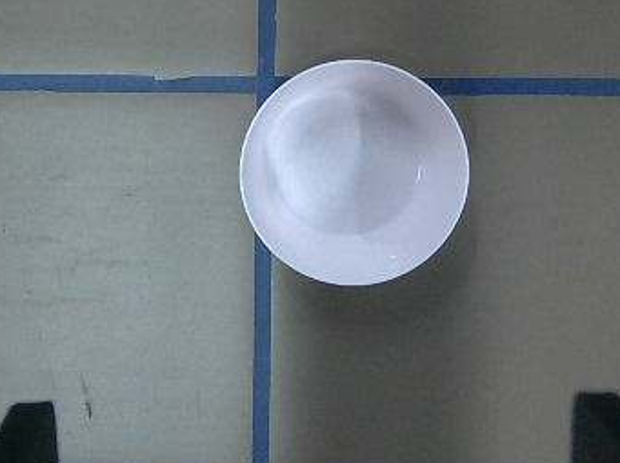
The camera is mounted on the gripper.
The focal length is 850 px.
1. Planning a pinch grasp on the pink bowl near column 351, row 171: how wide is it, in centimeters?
12.1 cm
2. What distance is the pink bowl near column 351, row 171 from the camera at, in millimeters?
481 mm
